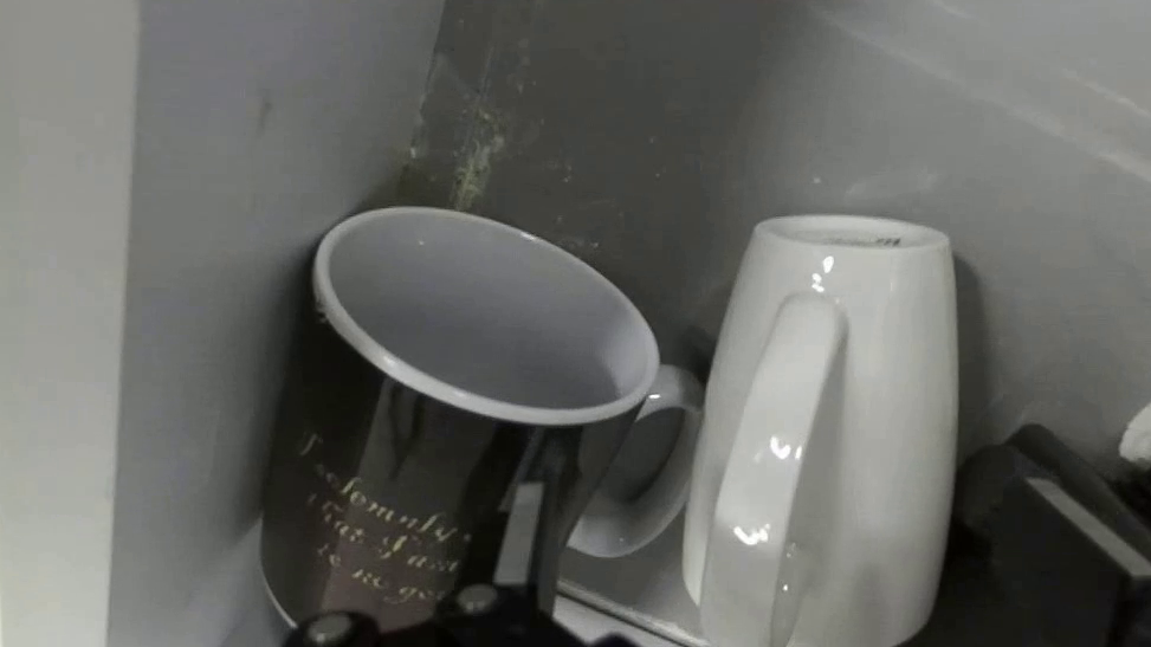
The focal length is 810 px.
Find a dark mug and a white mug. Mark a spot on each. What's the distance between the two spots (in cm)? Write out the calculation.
Dark mug: at (375, 505), depth ≈ 18.8 cm
White mug: at (862, 434), depth ≈ 18.6 cm
Gap across the image ≈ 11.4 cm
Depth gap = 18.8 − 18.6 = 0.2 cm
Straight-line distance = √(gap across the image² + depth gap²) = √(11.4² + 0.2²) = 11.4 cm
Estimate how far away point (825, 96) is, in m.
0.205
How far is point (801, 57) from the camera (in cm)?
20.2
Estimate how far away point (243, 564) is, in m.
0.244
